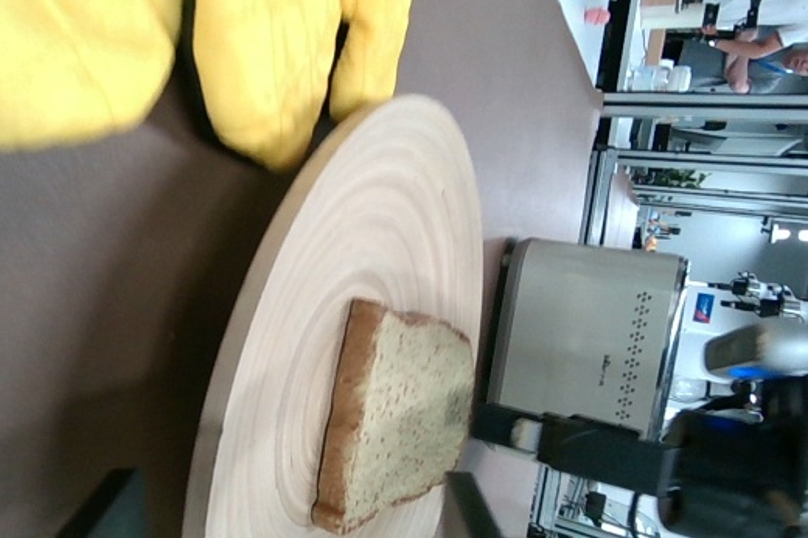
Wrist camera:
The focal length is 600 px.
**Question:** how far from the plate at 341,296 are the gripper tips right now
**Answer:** 13.6 cm

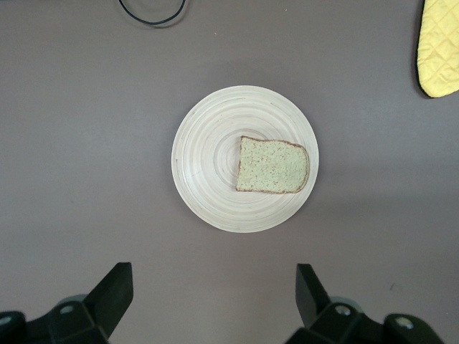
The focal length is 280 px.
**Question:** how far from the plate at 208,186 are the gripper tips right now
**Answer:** 43.9 cm

